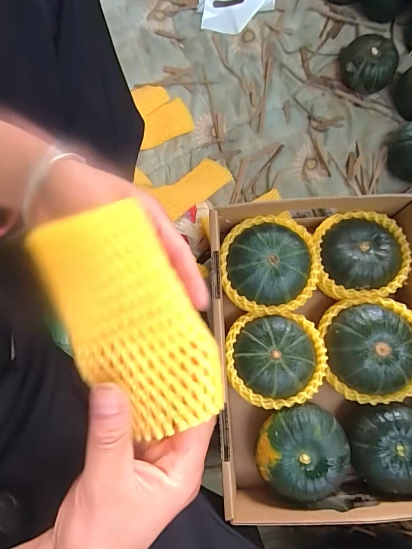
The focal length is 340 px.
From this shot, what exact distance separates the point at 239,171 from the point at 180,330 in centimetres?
44.6

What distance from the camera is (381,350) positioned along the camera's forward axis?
1.230 ft

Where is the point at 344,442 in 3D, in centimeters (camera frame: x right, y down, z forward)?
(15.2, 18.5, 36.4)

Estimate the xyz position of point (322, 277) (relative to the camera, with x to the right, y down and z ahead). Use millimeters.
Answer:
(148, 4, 426)

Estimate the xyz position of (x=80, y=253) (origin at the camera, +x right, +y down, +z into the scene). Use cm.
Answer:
(-6.8, -1.1, 18.6)

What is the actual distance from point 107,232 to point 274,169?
453 mm

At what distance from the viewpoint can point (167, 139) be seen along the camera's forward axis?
0.594 metres

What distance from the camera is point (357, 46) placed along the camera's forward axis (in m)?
0.614

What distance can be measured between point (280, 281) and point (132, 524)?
29.4 cm

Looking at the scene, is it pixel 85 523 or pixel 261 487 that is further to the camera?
pixel 261 487

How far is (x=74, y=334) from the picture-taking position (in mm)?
201

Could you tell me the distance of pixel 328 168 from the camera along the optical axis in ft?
1.937

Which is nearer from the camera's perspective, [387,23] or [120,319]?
[120,319]

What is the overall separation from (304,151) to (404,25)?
34.0cm

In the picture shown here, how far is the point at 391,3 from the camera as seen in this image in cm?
61.6

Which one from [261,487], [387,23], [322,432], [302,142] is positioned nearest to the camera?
[322,432]

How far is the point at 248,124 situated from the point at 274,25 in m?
0.213

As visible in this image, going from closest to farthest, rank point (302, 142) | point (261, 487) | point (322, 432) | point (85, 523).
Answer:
point (85, 523) < point (322, 432) < point (261, 487) < point (302, 142)

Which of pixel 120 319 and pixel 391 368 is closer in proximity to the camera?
pixel 120 319

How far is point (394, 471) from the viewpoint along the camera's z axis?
13.91 inches

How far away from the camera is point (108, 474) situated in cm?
17.7

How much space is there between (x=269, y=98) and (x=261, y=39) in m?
0.116

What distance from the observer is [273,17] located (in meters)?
0.656
